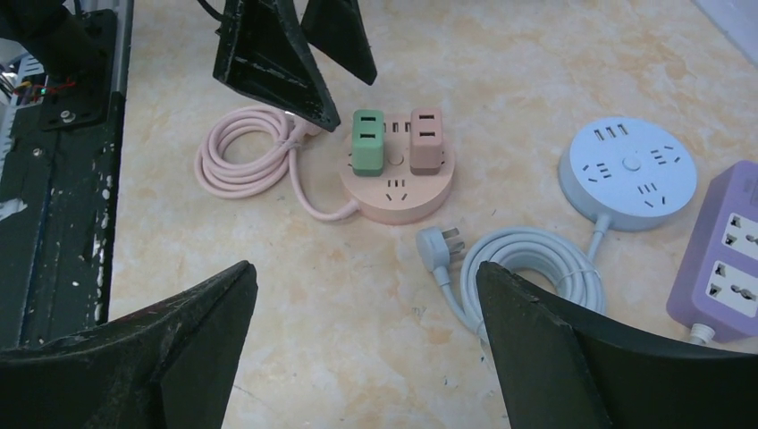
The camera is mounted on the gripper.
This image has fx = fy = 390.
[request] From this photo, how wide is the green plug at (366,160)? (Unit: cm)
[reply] It measures about 2.5 centimetres.
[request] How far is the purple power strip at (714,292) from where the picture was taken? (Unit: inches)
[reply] 11.6 inches or so.
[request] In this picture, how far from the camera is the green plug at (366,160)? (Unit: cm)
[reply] Maybe 32.4 centimetres.
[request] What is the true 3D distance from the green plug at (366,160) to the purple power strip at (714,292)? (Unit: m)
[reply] 0.291 metres or so.
